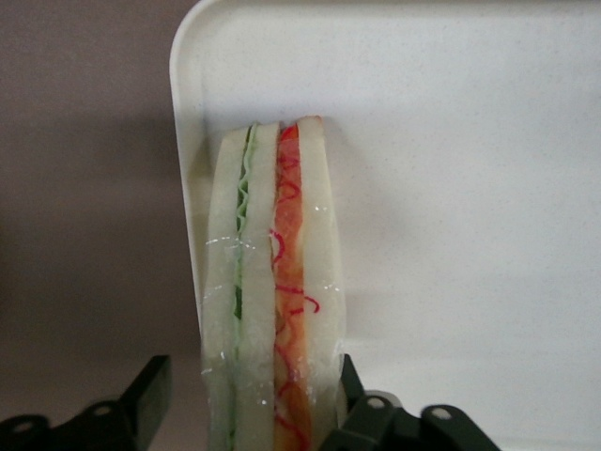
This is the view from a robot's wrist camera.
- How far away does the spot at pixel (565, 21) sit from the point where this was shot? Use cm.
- approx. 15.4 cm
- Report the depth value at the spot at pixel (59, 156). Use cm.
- approx. 19.3 cm
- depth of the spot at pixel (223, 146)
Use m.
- approx. 0.165 m
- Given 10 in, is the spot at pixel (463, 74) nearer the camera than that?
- yes
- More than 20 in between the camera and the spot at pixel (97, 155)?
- no
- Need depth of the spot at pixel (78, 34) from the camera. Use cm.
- approx. 17.1 cm
